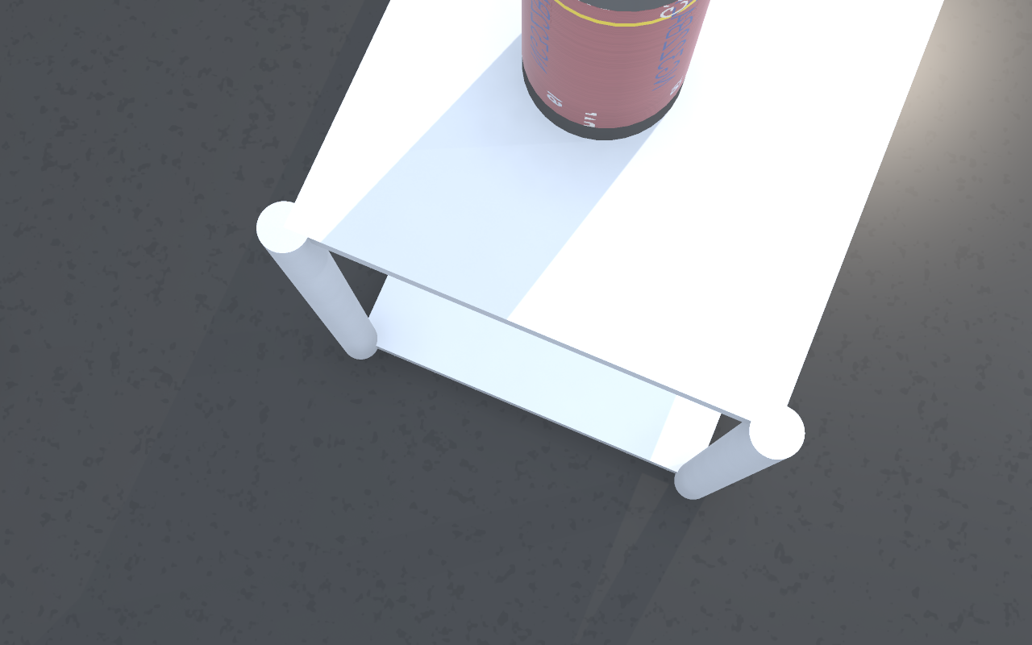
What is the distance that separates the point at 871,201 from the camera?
0.801 m

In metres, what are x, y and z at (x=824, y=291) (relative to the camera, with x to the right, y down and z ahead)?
(0.123, -0.012, 0.524)

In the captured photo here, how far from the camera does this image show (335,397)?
0.779 metres

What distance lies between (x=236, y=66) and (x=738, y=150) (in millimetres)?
398

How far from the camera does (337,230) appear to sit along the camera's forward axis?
1.739ft

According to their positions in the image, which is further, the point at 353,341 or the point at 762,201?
the point at 353,341

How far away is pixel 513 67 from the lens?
1.782 ft

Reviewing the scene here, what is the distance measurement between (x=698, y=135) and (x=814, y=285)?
3.03 inches

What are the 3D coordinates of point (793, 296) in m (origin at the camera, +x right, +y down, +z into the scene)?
(0.111, -0.010, 0.524)

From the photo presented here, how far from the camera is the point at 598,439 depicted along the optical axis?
2.506 feet

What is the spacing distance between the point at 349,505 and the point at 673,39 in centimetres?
40.7

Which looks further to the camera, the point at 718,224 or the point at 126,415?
the point at 126,415

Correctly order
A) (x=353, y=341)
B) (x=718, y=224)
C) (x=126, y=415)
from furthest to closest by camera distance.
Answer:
(x=126, y=415) > (x=353, y=341) > (x=718, y=224)

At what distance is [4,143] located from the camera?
81.1cm

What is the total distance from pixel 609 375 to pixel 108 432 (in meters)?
0.297

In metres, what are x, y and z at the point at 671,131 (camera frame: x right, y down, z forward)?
(0.064, -0.078, 0.538)

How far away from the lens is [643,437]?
0.764 m

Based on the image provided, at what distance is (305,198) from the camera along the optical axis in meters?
0.533

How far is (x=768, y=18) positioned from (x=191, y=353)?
1.341ft

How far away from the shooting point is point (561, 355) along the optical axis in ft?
2.537

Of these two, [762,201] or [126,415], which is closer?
[762,201]

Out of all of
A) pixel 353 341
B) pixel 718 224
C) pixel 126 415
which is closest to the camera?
pixel 718 224

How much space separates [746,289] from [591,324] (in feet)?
0.209
